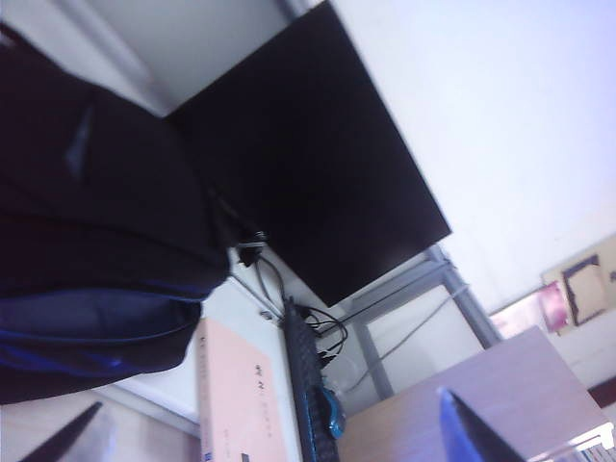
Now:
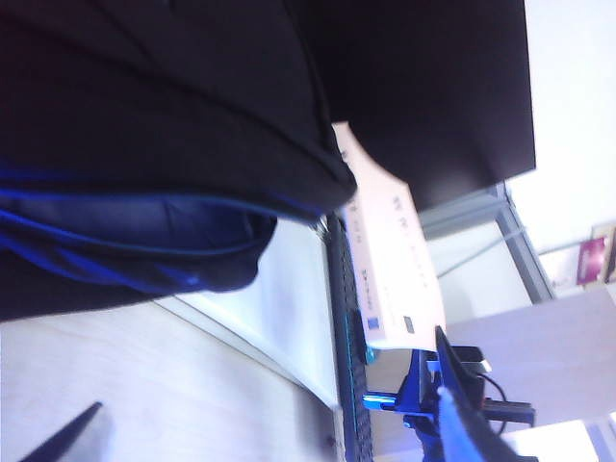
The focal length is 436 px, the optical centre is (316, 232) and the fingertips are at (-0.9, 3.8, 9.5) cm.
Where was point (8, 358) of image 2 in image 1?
out of view
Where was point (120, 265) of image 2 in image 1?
[51, 353]
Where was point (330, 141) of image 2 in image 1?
[219, 240]
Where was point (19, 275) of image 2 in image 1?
out of view
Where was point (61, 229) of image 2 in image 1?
[2, 329]
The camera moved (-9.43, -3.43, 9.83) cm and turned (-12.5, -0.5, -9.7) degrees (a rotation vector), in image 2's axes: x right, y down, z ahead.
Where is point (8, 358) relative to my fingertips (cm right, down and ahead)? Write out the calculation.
In image 1: out of view, so can't triangulate
Depth by eye ≈ 27.4 cm
Right of the camera = (x − centre x) × depth / focal length = (8 − 316) × 27.4 / 436 = -19.4 cm
Down from the camera = (y − centre y) × depth / focal length = (358 − 232) × 27.4 / 436 = 7.9 cm
Offset = (right, down, depth) − fingertips = (-19.4, 7.9, 27.4) − (-0.9, 3.8, 9.5) = (-18.5, 4.1, 17.9) cm
Between the fingers? no
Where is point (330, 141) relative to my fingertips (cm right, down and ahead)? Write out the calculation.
In image 1: (219, 240)
Lens distortion: small
Without the rotation = (219, 240) rotated by (12.5, 0.5, 9.7) degrees = (229, 128)
Parallax in x = 229 − 330 = -101 px
Pixels from centre = 229 − 316 = -87 px
Depth = (focal length × move right − pixels from centre × move ahead) / parallax = (436 × (-9.43) − (-87) × 9.83) / (-101) = (-4111.48 − (-855.21)) / (-101) = -3256.27 / (-101) = 32.2 cm
Right of the camera = (x − centre x) × depth / focal length = (330 − 316) × 32.2 / 436 = 1.0 cm
Down from the camera = (y − centre y) × depth / focal length = (141 − 232) × 32.2 / 436 = -6.7 cm
Offset = (right, down, depth) − fingertips = (1.0, -6.7, 32.2) − (-0.9, 3.8, 9.5) = (1.9, -10.5, 22.7) cm
Between the fingers? no
